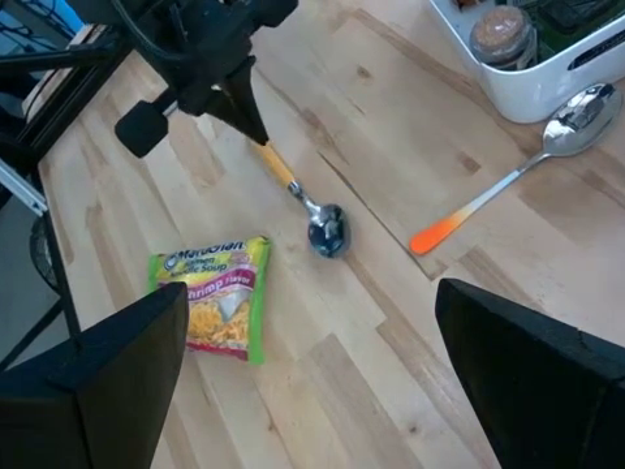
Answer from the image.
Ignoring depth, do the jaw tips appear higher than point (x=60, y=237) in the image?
no
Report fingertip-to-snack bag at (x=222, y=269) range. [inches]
11.1 inches
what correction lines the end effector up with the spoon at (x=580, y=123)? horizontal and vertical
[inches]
7.4 inches to the right / 1.0 inches up
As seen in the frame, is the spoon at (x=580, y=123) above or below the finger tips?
above
